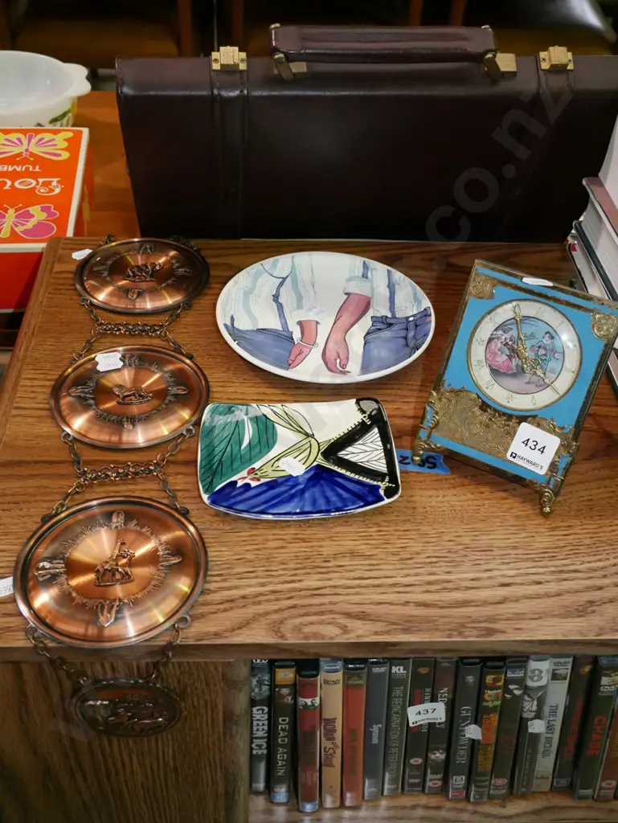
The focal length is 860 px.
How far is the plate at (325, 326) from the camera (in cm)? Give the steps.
Opposite edges: (216, 318), (435, 318)
Actual span: about 16.2 cm
Span in the image = 435 - 216 = 219 px
Depth = focal length * actual span / span in the image = 860 * 16.2 / 219 = 63.6 cm
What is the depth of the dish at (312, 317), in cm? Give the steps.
Opposite edges: (216, 317), (434, 317)
Actual span: about 16.2 cm
Span in the image = 434 - 216 = 218 px
Depth = focal length * actual span / span in the image = 860 * 16.2 / 218 = 63.9 cm
